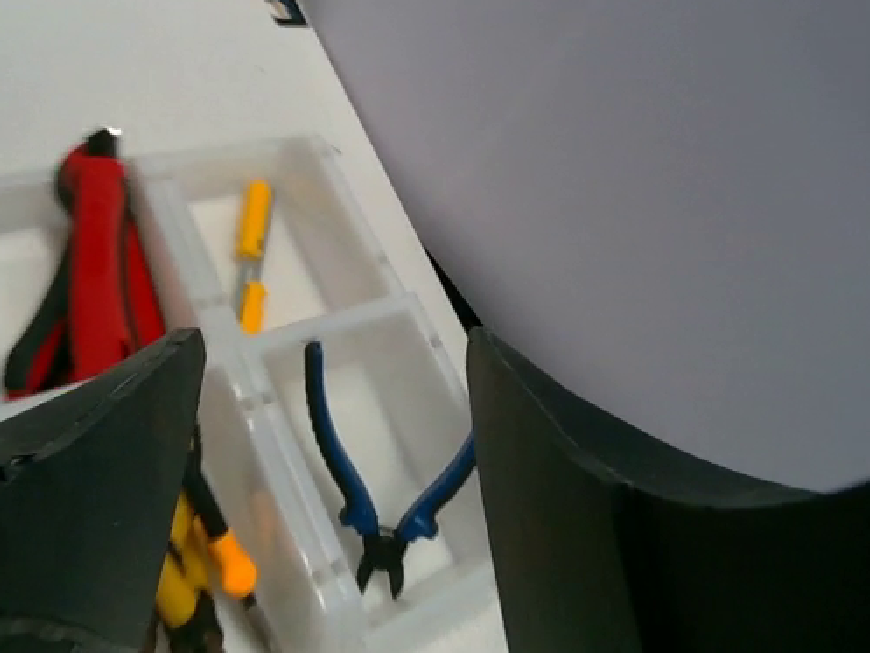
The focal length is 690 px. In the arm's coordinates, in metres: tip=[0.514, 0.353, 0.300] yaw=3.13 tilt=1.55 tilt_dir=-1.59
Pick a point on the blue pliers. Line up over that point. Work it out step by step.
Blue pliers: pixel (384, 545)
Where the gripper would land: (148, 603)
Error right in the picture ≈ 0.117 m
Error up in the picture ≈ 0.033 m
Picture right, in the arm's axes = (cos(yaw), sin(yaw)) = (cos(3.13), sin(3.13)) = (-1.000, 0.012)
Picture up, in the arm's axes = (-sin(yaw), cos(yaw)) = (-0.012, -1.000)
Move = error right · picture right + error up · picture up = 0.117 · (-1.000, 0.012) + 0.033 · (-0.012, -1.000) = (-0.117, -0.032) m
Target = tip + move = (0.514, 0.353) + (-0.117, -0.032) = (0.397, 0.321) m
Distance to move = √((-0.117)² + (-0.032)²) = 0.121 m
Lined up to begin with (within 0.02 m)? 0.121 ≥ 0.02, so no
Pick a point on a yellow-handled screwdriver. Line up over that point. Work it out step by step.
Yellow-handled screwdriver: pixel (259, 195)
Where the gripper would land: (148, 603)
Error right in the picture ≈ 0.023 m
Error up in the picture ≈ 0.274 m
Picture right, in the arm's axes = (cos(yaw), sin(yaw)) = (cos(3.13), sin(3.13)) = (-1.000, 0.012)
Picture up, in the arm's axes = (-sin(yaw), cos(yaw)) = (-0.012, -1.000)
Move = error right · picture right + error up · picture up = 0.023 · (-1.000, 0.012) + 0.274 · (-0.012, -1.000) = (-0.026, -0.274) m
Target = tip + move = (0.514, 0.353) + (-0.026, -0.274) = (0.488, 0.079) m
Distance to move = √((-0.026)² + (-0.274)²) = 0.275 m
Lined up to begin with (within 0.02 m)? 0.275 ≥ 0.02, so no
